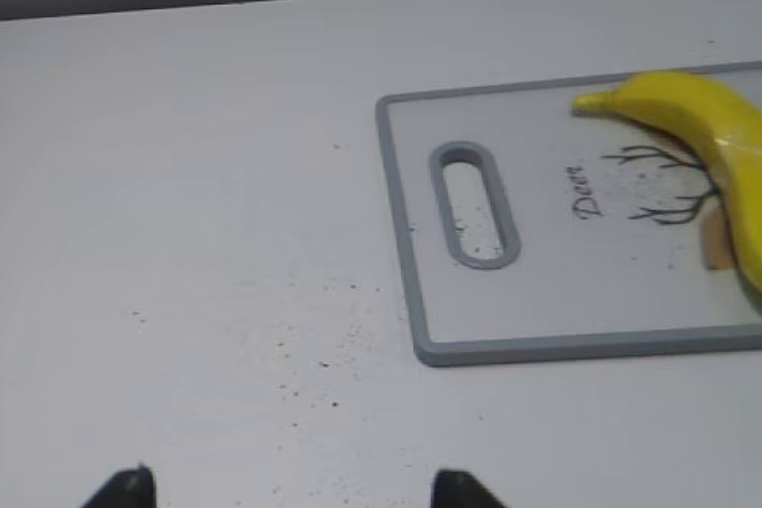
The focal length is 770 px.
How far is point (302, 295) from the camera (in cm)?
43.8
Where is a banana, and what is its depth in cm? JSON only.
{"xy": [694, 108], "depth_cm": 45.4}
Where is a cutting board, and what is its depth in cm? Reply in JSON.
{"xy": [573, 257], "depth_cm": 42.9}
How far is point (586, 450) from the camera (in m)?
0.363
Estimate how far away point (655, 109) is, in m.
0.473
